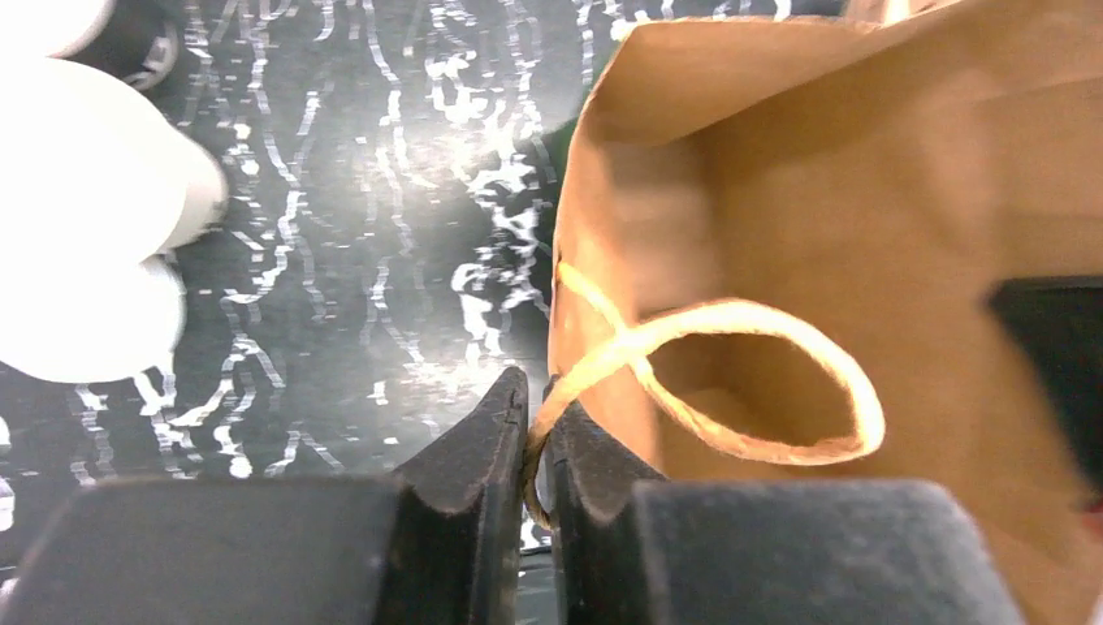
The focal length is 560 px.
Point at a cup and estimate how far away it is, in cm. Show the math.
Pixel: (116, 189)
Edge pixels: (113, 78), (113, 266)
Size in the image = 266 - 78 = 188 px
Actual size ≈ 7.7 cm
Depth = focal length * actual size / size in the image = 560 * 7.7 / 188 = 22.9 cm
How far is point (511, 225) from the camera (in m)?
0.385
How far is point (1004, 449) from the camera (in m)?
0.185
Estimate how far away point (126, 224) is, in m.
0.237
